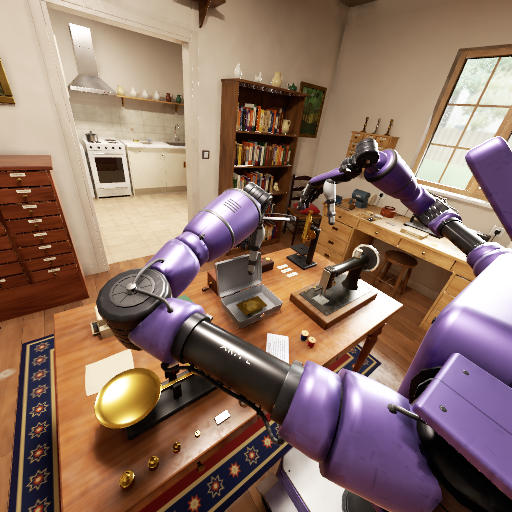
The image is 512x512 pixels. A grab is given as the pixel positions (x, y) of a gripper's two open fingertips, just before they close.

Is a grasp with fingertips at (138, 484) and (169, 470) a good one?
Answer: No

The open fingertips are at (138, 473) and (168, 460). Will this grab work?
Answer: Yes

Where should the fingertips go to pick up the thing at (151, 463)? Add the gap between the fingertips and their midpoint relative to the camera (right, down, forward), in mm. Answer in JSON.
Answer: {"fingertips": [[152, 454], [155, 476]], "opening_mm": 50, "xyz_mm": [-261, 532, 607]}

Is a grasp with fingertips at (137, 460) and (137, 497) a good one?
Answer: No

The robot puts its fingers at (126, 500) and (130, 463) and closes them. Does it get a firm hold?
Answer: Yes

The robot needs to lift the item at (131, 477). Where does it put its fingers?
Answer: [[115, 491], [138, 471]]

